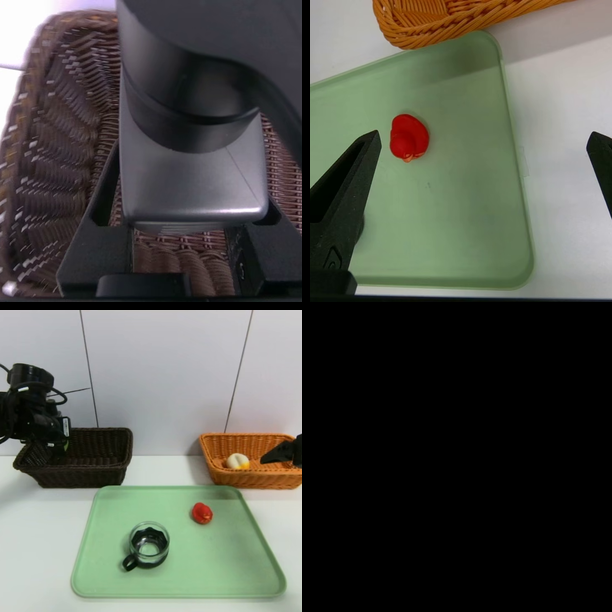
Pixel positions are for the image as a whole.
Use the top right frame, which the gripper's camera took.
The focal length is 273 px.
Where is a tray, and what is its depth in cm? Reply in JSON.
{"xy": [441, 234], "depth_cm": 31.5}
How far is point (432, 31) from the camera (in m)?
0.215
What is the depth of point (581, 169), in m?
0.259
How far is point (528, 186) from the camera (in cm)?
27.8
